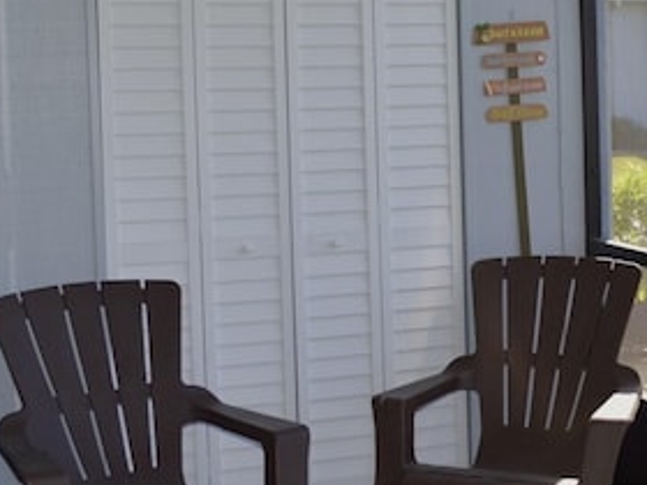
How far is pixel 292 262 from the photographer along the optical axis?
3.81 meters

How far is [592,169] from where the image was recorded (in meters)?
3.97

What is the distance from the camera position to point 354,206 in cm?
385

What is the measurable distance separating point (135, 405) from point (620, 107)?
1.95 meters

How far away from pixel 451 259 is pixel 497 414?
654 mm

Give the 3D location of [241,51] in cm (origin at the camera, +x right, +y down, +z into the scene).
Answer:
(-28, -65, 372)

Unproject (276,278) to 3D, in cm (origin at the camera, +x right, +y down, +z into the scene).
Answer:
(-16, 12, 382)

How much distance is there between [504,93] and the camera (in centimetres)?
388

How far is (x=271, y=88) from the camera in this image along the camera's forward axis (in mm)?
3751

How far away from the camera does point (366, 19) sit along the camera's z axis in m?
3.79

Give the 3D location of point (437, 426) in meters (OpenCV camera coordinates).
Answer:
(0.42, 0.66, 4.02)

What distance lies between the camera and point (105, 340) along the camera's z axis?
131 inches

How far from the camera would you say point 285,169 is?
3.78m

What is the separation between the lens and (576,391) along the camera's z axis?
11.1 ft

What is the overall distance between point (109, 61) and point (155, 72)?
153 millimetres

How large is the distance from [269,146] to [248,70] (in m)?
0.27

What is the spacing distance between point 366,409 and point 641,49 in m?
1.58

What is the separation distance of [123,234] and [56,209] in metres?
0.23
